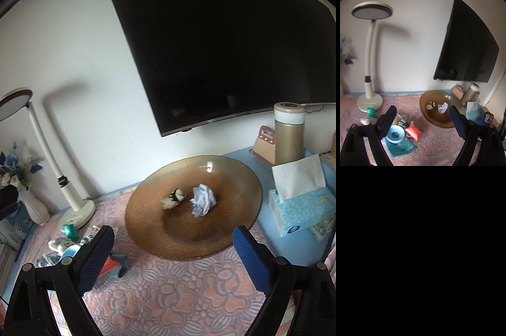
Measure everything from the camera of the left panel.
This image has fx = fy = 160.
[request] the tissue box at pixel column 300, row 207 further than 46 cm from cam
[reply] No
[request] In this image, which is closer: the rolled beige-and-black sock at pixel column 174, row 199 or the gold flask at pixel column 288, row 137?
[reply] gold flask
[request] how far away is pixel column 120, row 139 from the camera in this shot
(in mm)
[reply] 477
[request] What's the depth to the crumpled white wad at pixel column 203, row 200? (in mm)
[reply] 313
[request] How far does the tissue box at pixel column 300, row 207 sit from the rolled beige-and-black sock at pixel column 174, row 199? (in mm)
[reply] 267
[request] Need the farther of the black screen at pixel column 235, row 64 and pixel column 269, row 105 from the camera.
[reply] pixel column 269, row 105
